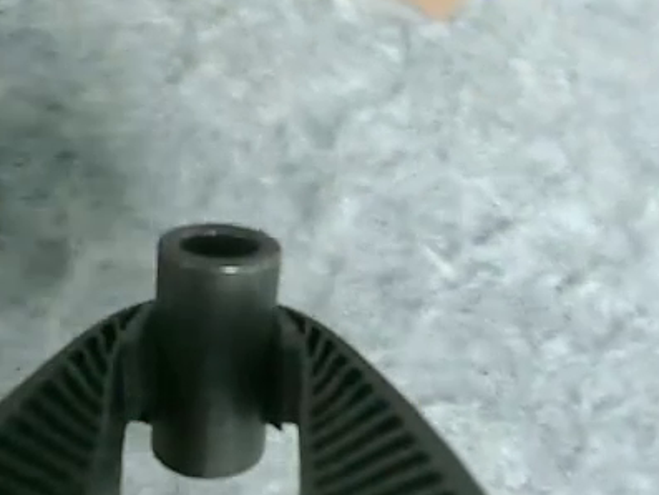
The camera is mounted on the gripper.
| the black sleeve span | 40 millimetres |
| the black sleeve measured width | 22 millimetres |
